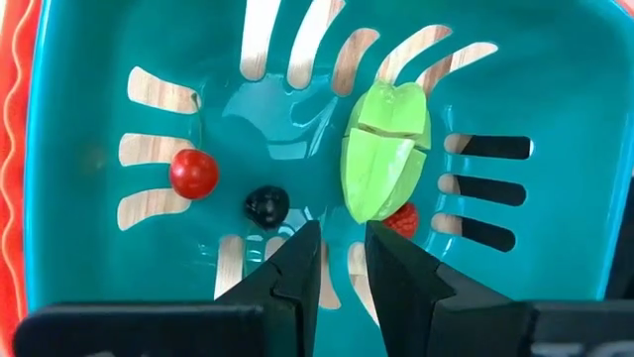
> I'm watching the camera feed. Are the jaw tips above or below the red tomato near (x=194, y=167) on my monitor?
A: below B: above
A
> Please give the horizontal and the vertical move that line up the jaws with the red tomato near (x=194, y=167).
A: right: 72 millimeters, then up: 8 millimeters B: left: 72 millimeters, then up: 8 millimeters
B
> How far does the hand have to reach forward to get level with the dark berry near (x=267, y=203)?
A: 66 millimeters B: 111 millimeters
A
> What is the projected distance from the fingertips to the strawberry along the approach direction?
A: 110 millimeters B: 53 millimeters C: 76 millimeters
C
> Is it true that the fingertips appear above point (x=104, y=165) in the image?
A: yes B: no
B
